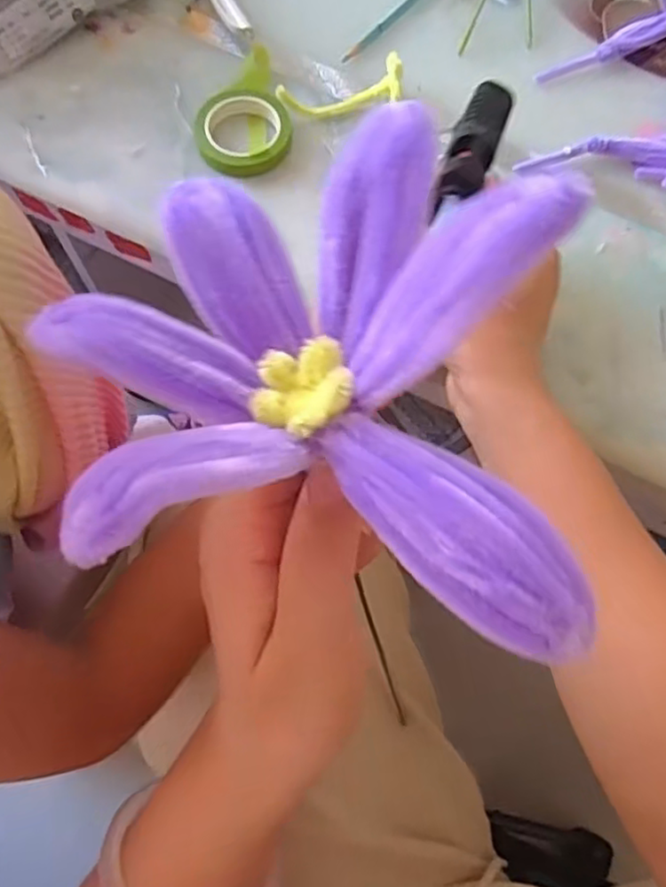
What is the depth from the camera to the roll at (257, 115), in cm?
44.3
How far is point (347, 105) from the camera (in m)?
0.432
